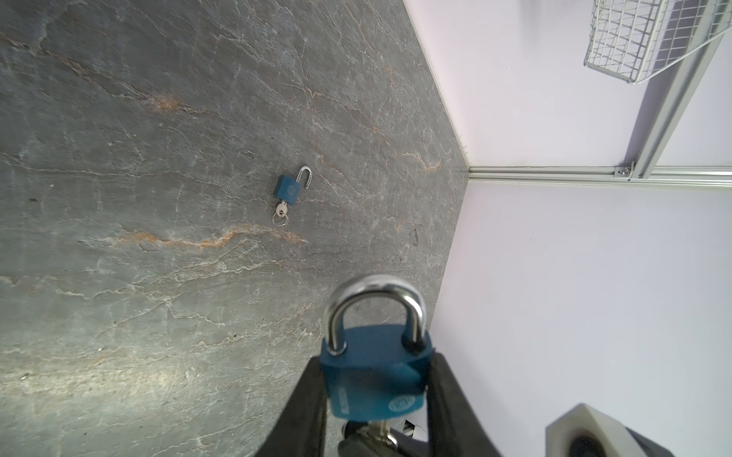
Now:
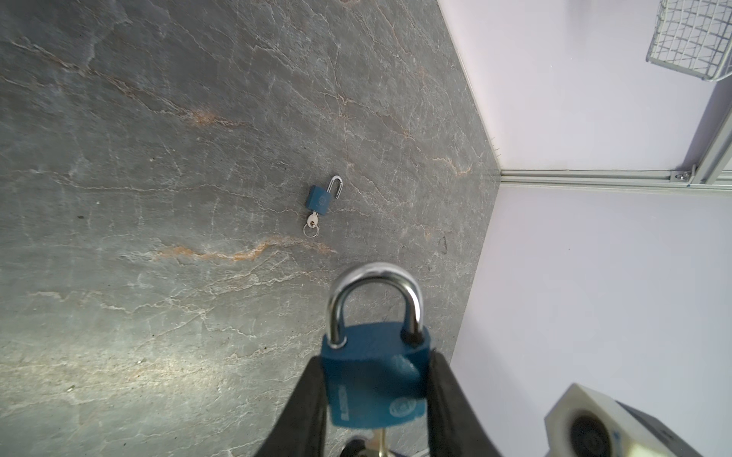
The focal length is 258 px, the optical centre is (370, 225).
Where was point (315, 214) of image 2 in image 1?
[284, 203]
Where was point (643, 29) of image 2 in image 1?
[586, 37]
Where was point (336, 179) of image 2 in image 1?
[305, 170]
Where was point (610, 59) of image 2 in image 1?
[559, 64]
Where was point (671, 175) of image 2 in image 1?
[615, 170]
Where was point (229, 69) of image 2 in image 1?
[192, 56]
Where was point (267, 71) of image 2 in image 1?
[232, 60]
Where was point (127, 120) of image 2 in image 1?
[82, 103]
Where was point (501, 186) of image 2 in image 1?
[469, 182]
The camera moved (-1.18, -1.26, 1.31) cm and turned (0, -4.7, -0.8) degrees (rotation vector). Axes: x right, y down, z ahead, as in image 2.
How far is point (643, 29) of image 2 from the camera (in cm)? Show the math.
In image 1: (586, 37)
Lens distortion: small, but non-square pixels can throw off triangulation
Depth ≈ 38.4 cm
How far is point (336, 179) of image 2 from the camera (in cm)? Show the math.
In image 1: (305, 170)
Lens distortion: small
Without the rotation = (305, 170) rotated by (0, 4.7, 0.8) degrees = (328, 170)
Shift in y = 170 − 179 = -9 px, too small to triangulate
Depth ≈ 30.8 cm
